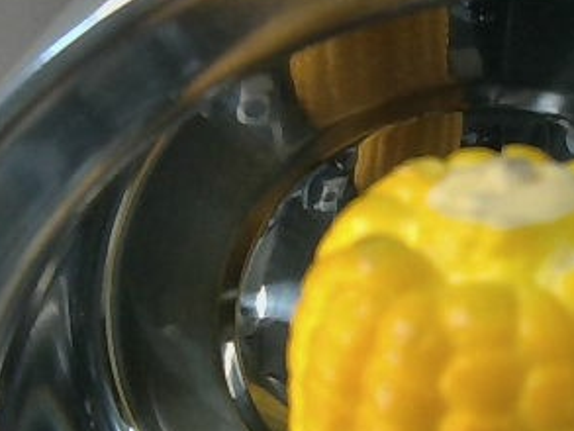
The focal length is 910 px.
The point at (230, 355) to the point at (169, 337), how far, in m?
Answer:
0.017 m
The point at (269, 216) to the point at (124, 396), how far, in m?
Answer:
0.058 m
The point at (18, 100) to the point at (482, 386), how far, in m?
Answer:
0.069 m
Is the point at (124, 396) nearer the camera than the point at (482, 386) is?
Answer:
No
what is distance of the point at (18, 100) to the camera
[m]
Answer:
0.122 m
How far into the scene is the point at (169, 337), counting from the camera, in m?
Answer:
0.233 m
